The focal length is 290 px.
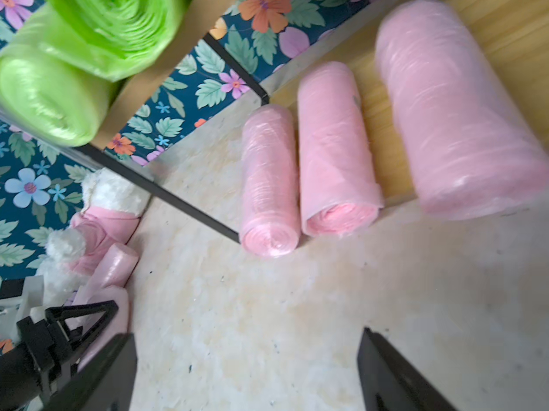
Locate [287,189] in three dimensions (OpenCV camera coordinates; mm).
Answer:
(9, -12, 230)

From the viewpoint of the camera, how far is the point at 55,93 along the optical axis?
0.387ft

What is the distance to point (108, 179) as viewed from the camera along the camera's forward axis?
0.462 m

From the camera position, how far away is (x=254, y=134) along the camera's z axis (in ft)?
0.874

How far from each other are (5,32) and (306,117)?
583mm

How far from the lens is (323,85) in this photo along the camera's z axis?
0.764ft

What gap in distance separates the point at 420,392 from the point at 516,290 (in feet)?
0.368

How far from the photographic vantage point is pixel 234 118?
0.449m

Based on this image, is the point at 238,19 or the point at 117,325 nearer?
the point at 117,325

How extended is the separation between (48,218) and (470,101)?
0.797m

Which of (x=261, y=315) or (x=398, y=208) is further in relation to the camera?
(x=261, y=315)

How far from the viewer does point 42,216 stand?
626mm

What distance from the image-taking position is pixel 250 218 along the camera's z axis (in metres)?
0.218

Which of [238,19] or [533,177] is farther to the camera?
[238,19]

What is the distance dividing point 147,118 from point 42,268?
32.8cm

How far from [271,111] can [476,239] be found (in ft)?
0.597

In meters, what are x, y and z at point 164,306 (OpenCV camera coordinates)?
(-0.136, 0.115, 0.353)

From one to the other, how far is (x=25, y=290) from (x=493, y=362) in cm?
43.8

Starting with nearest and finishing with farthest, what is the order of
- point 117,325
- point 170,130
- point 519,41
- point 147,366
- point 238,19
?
point 519,41
point 147,366
point 117,325
point 238,19
point 170,130

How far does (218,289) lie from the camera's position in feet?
0.988

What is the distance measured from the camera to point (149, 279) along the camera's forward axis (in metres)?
0.408

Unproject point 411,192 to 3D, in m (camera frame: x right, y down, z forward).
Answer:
(0.088, -0.009, 0.205)

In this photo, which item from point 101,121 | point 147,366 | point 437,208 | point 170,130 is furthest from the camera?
point 170,130
